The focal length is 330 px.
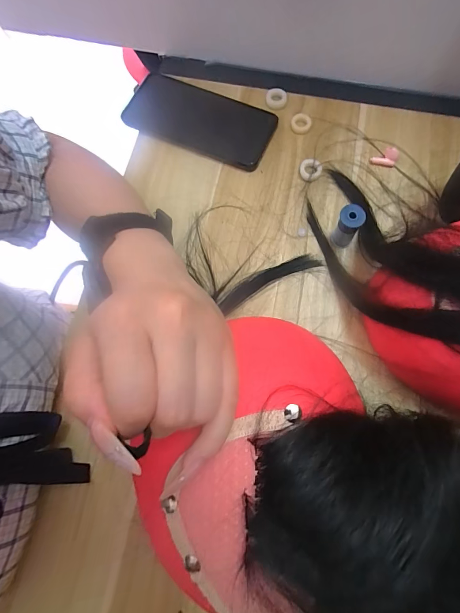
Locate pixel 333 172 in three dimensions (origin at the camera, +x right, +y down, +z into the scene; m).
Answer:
(0.114, -0.145, 0.331)

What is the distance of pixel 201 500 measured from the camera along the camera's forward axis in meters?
0.178

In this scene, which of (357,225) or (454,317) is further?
(357,225)

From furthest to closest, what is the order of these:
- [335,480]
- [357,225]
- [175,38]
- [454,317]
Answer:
[175,38] > [357,225] > [454,317] > [335,480]

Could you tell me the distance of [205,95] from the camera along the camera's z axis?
1.211 ft

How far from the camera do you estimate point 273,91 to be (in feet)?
1.182

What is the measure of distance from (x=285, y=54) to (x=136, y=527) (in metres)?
0.470

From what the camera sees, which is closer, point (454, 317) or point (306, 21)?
point (454, 317)

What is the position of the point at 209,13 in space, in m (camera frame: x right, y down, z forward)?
(-0.018, -0.289, 0.306)

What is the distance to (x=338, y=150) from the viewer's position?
1.105 ft

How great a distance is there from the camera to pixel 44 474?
10.38 inches

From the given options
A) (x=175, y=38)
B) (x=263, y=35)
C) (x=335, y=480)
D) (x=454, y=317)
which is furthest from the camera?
(x=175, y=38)

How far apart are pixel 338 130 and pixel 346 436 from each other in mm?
322

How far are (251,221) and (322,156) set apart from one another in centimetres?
10.6

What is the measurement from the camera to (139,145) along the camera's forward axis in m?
0.368

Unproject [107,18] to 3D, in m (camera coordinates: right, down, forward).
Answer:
(-0.134, -0.326, 0.369)

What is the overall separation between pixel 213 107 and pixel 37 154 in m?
0.187

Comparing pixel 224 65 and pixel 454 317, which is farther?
pixel 224 65

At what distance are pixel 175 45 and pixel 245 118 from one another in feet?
0.416

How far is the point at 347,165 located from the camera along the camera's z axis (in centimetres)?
33.2

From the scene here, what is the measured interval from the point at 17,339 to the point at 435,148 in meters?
0.429

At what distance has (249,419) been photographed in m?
0.181

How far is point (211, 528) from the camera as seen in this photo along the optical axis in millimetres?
178
